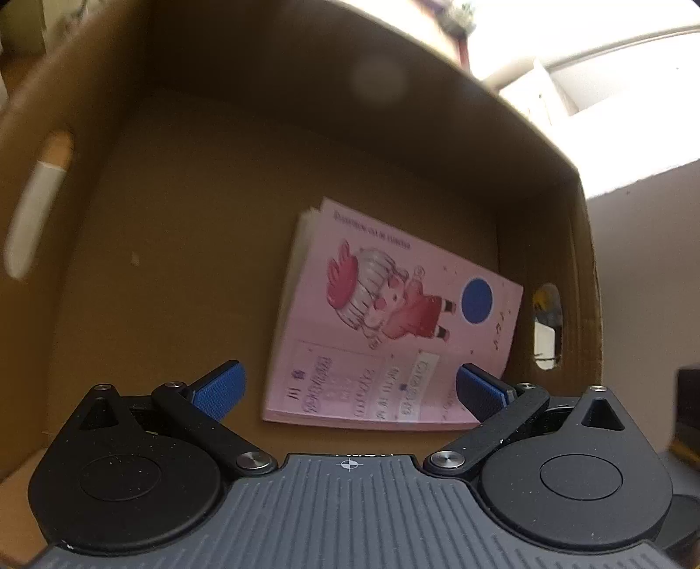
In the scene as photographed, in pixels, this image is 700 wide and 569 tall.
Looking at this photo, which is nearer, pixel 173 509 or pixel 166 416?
pixel 173 509

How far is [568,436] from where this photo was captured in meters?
0.062

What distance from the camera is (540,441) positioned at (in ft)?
0.205

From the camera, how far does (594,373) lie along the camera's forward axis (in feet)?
0.656

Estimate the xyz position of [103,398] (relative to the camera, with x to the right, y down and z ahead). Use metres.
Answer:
(-0.075, 0.032, 0.072)

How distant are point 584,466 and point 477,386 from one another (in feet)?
0.221

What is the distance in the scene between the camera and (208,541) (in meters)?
0.037

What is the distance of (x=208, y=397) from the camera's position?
0.100m

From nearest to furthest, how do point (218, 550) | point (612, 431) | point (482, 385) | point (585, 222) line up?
point (218, 550) < point (612, 431) < point (482, 385) < point (585, 222)

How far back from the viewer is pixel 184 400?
0.082 metres

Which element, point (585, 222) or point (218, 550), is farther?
point (585, 222)

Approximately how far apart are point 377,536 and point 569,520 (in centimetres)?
3.4

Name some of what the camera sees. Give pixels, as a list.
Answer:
- plain brown cardboard box (218, 183)

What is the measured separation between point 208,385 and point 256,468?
0.052 m

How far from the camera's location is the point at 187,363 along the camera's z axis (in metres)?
0.182

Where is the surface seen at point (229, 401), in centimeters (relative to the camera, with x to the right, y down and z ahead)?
(-4.8, 4.3, 11.3)

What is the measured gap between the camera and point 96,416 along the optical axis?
6.7 cm

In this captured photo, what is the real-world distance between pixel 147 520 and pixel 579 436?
0.093 m
